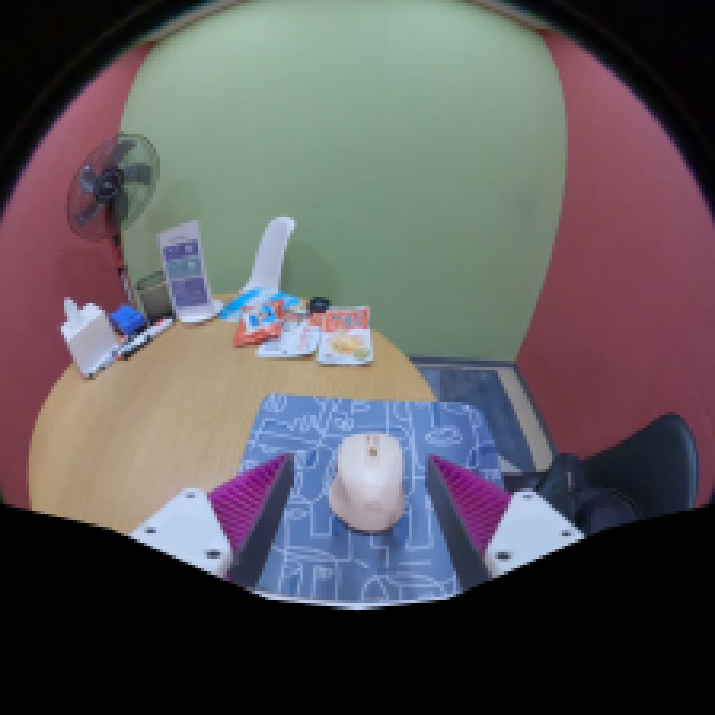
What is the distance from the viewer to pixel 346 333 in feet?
1.571

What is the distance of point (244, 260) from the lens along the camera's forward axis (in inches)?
48.29

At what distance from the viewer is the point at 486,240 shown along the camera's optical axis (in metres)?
1.148

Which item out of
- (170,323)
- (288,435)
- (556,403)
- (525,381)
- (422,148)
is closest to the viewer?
(288,435)

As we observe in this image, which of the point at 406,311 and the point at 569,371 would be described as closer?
the point at 569,371

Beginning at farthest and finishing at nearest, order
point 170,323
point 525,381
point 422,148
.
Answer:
1. point 525,381
2. point 422,148
3. point 170,323

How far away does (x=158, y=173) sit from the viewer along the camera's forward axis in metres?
0.676

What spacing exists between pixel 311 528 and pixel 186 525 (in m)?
0.188

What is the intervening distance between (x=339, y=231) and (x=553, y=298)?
44.28 inches

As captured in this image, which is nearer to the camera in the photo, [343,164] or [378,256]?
[343,164]

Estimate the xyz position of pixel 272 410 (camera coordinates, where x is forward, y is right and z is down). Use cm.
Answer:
(34.0, -10.8, 6.8)

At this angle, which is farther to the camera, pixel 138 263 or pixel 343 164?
pixel 138 263

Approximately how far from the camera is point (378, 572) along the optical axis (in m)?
0.193

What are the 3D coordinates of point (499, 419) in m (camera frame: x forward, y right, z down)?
(1.276, 0.724, 0.323)

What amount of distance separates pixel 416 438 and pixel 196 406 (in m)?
0.296

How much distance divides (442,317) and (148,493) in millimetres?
1437

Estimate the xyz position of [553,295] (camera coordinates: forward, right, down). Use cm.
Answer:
(116.4, 101.9, -31.9)

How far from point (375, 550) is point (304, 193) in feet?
4.044

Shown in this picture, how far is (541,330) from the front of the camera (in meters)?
1.301

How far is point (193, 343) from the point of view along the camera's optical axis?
45.0 centimetres

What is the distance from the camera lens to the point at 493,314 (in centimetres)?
140.5

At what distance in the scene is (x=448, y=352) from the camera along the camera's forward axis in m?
1.579

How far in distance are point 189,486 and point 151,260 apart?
4.945 feet
